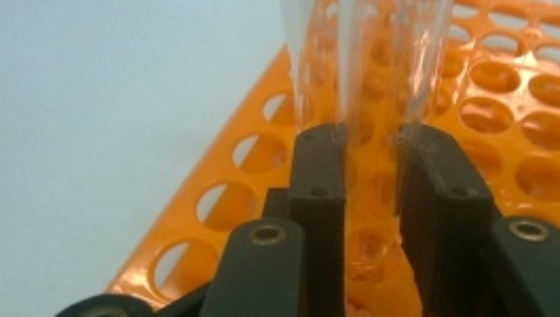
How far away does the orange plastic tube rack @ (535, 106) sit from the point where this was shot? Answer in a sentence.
The camera's distance to the orange plastic tube rack @ (535, 106) comes out to 157 mm.
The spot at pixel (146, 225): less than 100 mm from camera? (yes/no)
no
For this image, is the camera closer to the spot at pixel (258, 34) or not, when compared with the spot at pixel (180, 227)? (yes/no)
no
